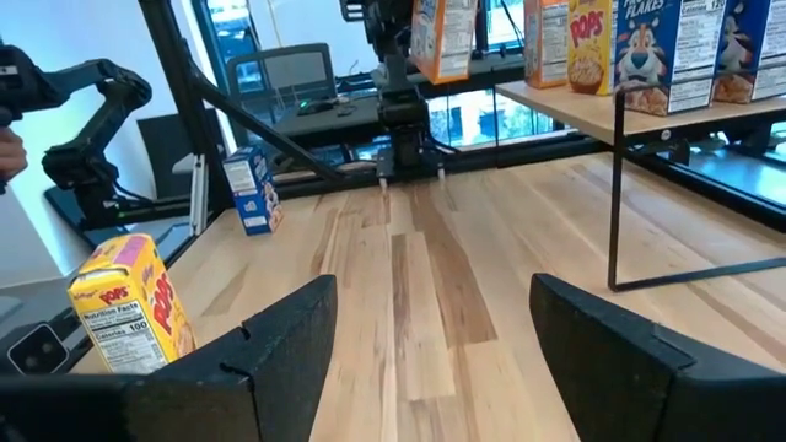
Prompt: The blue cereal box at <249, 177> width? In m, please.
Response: 0.064 metres

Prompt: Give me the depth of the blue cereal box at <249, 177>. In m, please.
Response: 0.578 metres

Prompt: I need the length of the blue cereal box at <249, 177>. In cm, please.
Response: 13.0 centimetres

